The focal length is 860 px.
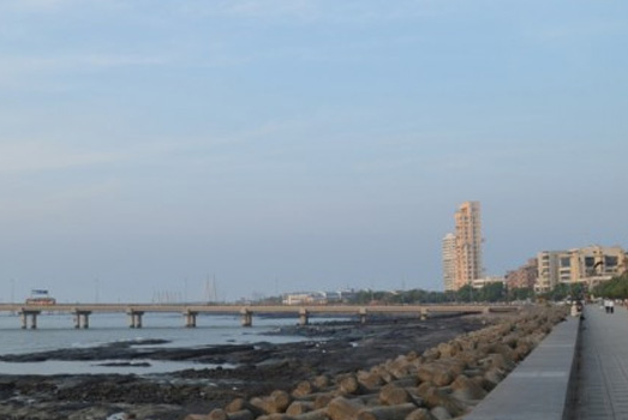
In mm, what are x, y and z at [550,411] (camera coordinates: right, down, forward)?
(1771, 1511, 6448)

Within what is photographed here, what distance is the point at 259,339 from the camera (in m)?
74.7

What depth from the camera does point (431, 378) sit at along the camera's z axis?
11.4 meters

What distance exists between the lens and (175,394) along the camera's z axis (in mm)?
23236

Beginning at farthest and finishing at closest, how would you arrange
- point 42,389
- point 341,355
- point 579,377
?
1. point 341,355
2. point 42,389
3. point 579,377

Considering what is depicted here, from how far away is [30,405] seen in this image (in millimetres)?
22287

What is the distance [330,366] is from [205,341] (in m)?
37.3

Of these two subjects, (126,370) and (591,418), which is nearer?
(591,418)

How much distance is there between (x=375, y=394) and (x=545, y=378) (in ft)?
8.01

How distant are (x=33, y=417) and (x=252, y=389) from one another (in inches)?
256

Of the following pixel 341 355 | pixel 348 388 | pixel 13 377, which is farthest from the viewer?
pixel 341 355

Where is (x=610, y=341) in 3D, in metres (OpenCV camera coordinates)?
(8.56, 3.82, 25.03)

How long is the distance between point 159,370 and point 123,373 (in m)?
2.07

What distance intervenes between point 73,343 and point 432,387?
63.1 metres

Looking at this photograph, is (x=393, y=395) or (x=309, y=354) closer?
(x=393, y=395)

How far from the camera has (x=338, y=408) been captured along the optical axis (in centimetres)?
827

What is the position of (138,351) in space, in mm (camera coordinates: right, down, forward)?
(-11306, 9111, 54418)

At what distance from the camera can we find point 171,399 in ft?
72.7

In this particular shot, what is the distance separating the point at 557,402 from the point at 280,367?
27285 millimetres

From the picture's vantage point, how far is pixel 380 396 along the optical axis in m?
9.44

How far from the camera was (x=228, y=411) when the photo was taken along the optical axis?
31.9 ft

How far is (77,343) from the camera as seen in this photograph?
225 feet

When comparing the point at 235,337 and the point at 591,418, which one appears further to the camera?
the point at 235,337
